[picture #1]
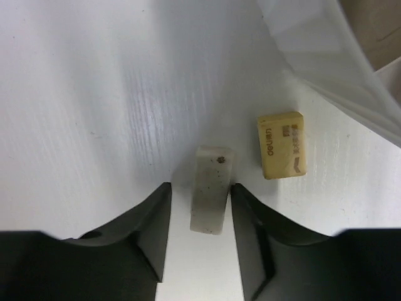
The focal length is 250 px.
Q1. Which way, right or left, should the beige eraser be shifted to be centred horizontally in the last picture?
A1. left

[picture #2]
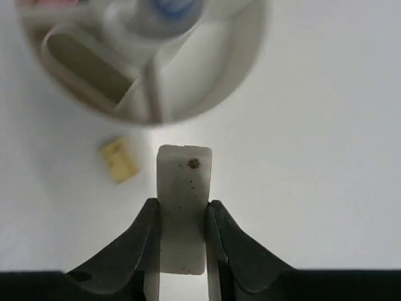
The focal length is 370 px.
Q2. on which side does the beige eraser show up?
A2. left

